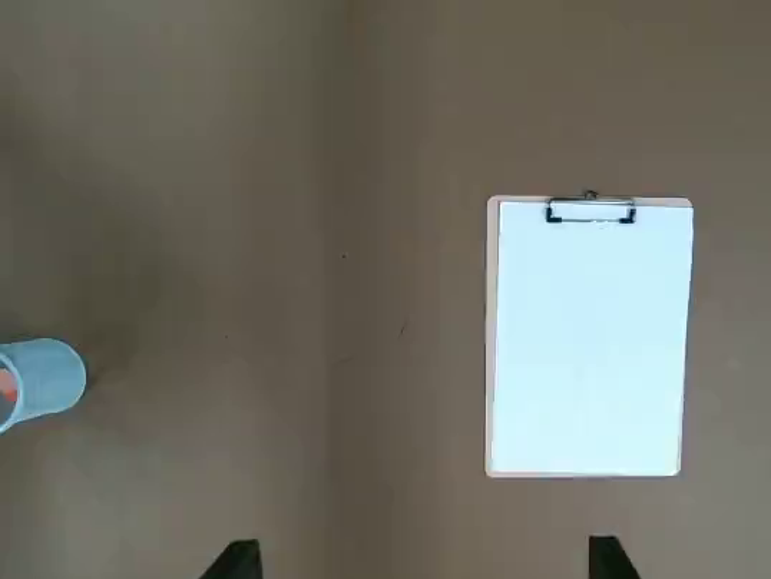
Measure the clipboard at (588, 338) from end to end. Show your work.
Physical size: about 31.4 cm
Opposite edges: (588, 477), (590, 193)
Size in pixels = sqrt((590 - 588)^2 + (477 - 193)^2) = 284 px
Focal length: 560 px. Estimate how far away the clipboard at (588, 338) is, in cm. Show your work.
Depth = focal length * physical size / size in pixels = 560 * 31.4 / 284 = 61.9 cm
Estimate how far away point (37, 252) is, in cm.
59.3
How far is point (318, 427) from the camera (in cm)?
61.6
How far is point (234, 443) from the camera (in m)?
0.615
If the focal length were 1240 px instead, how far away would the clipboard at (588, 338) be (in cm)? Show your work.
Depth = focal length * physical size / size in pixels = 1240 * 31.4 / 284 = 137.1 cm
